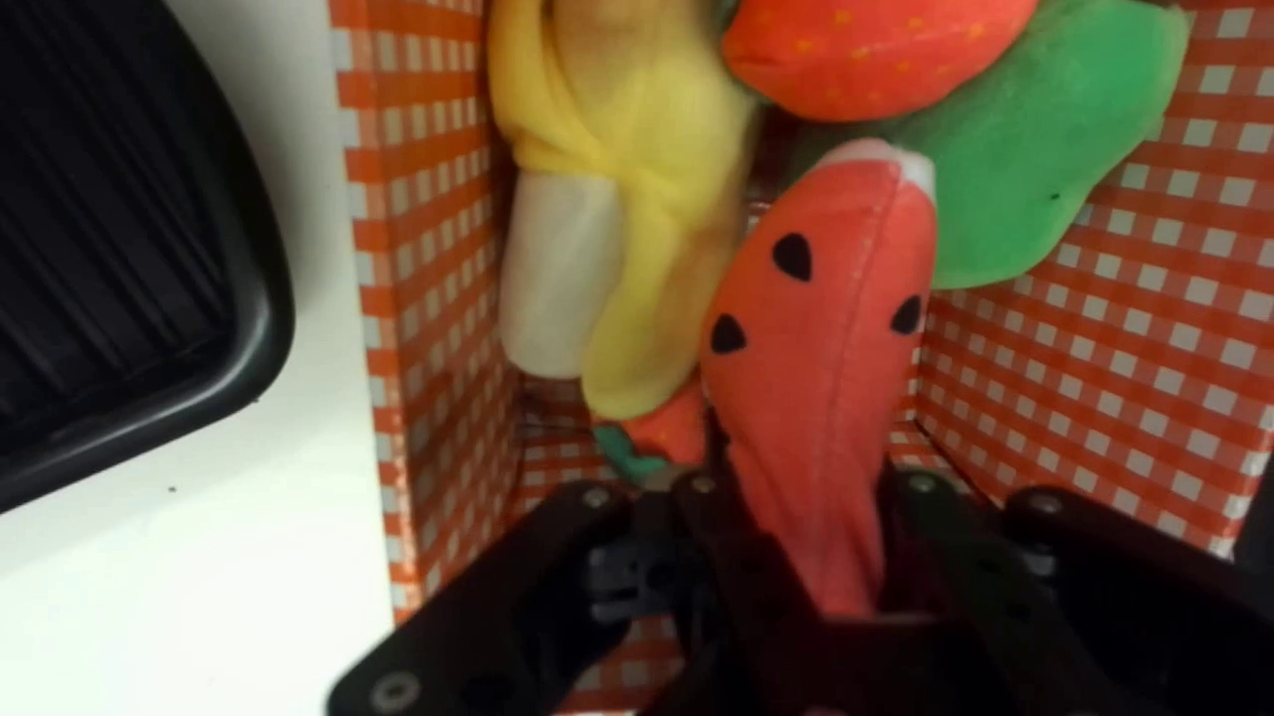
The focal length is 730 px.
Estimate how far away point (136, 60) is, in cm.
16.2
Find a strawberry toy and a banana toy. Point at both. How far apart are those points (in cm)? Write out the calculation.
Strawberry toy: at (875, 50), depth ≈ 12.2 cm
Banana toy: at (657, 200), depth ≈ 14.6 cm
Difference in the image plane ≈ 4.1 cm
Depth difference = 14.6 - 12.2 = 2.4 cm
Distance = sqrt(difference in the image plane^2 + depth difference^2) = sqrt(4.1^2 + 2.4^2) = 4.8 cm
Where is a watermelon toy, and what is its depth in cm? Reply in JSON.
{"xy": [827, 318], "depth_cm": 13.2}
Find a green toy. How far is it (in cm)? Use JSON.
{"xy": [1055, 149], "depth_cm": 14.7}
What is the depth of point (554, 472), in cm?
21.0
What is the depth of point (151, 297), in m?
0.201
